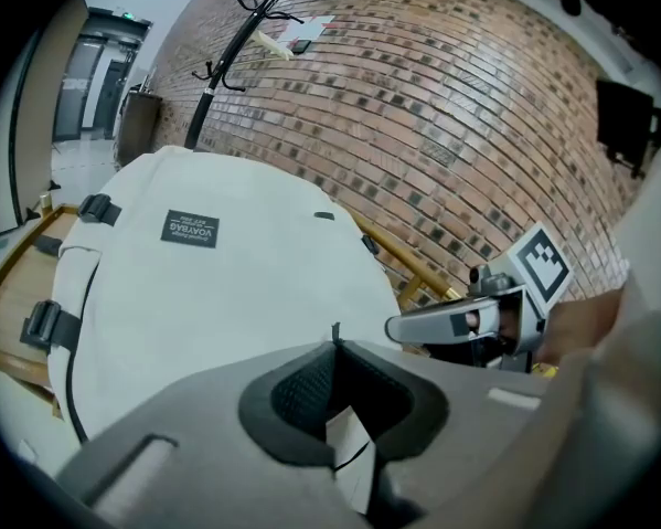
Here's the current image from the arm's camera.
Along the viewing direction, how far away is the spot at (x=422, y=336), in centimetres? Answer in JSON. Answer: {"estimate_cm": 13.4}
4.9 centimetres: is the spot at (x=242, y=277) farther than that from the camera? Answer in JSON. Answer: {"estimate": true}
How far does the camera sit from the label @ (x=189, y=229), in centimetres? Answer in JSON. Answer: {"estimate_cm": 11.1}
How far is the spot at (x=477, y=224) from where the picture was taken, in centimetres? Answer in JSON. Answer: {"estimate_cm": 45.7}
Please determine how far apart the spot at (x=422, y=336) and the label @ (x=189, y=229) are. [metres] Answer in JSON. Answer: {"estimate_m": 0.221}
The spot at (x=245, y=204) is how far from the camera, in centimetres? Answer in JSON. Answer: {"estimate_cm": 16.3}
